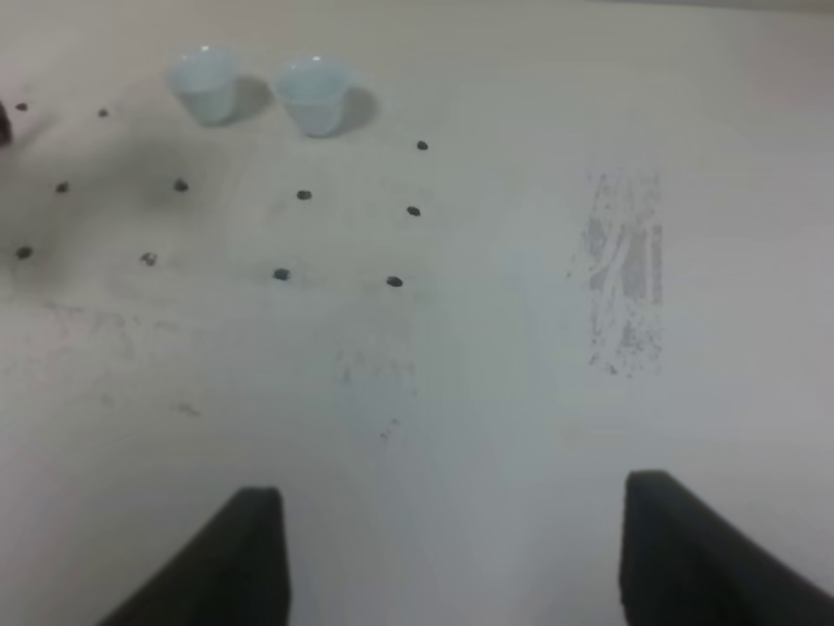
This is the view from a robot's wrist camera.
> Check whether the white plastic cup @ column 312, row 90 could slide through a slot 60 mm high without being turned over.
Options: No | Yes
Yes
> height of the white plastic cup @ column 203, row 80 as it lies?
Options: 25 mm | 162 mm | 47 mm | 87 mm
47 mm
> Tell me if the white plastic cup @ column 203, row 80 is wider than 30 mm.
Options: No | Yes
Yes
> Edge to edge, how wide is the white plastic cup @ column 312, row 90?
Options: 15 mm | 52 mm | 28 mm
52 mm
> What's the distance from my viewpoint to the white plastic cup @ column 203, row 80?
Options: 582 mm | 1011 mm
582 mm
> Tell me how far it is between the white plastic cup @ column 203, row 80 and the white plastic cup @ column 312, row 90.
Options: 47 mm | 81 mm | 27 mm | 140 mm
81 mm
